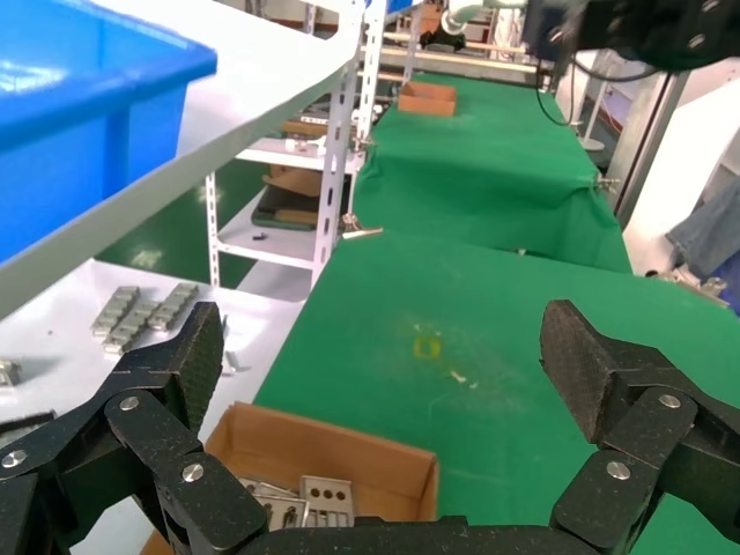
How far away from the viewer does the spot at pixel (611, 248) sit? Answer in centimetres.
127.9
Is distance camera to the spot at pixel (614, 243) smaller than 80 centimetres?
no
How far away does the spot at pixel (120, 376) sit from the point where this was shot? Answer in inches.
4.5
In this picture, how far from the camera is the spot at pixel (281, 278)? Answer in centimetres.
202.7
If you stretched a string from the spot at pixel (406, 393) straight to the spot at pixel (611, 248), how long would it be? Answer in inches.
37.5
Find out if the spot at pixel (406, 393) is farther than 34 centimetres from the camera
yes
